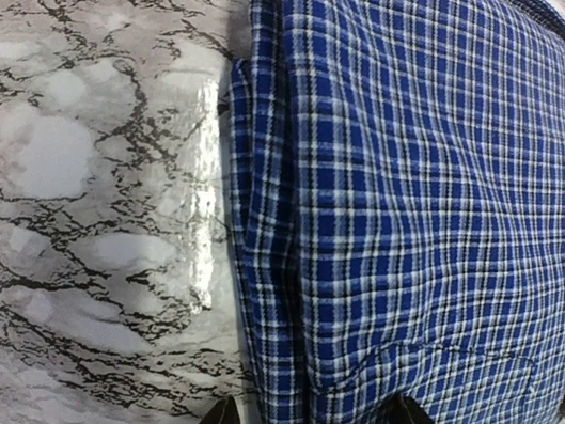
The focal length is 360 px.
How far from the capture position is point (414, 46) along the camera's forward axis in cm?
9.1

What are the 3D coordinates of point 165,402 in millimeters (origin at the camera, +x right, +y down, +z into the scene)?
(-34, 53, 88)

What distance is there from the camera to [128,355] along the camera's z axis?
8.5 cm

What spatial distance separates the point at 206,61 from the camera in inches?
3.64

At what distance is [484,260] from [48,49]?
137mm

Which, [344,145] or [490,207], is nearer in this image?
[344,145]

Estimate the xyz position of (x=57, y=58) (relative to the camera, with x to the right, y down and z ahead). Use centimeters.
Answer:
(-6.0, -4.1, 7.7)

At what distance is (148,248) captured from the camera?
88 mm

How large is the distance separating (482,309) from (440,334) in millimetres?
17

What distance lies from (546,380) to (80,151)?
0.586ft

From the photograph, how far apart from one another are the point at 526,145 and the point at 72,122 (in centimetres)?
13.8

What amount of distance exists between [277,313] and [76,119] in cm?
7.1

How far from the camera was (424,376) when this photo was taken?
0.290 feet

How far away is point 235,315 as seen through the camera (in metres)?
0.10

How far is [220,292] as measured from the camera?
9.4 centimetres

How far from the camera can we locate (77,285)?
0.264ft

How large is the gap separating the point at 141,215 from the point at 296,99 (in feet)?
0.15

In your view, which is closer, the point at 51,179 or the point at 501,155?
the point at 51,179

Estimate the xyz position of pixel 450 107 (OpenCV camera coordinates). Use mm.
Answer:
(49, -32, 96)

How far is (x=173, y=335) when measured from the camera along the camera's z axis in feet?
0.29
